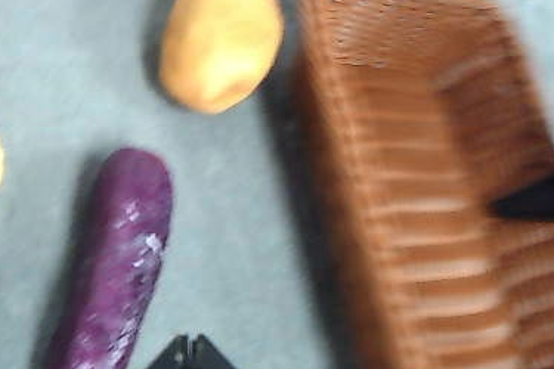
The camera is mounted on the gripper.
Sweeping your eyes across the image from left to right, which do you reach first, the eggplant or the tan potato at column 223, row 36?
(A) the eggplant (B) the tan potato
(A) the eggplant
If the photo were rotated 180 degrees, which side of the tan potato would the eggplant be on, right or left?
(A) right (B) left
(A) right
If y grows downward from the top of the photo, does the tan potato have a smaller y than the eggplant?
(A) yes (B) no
(A) yes
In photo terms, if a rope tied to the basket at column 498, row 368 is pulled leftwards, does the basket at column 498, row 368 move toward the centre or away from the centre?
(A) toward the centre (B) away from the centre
(A) toward the centre
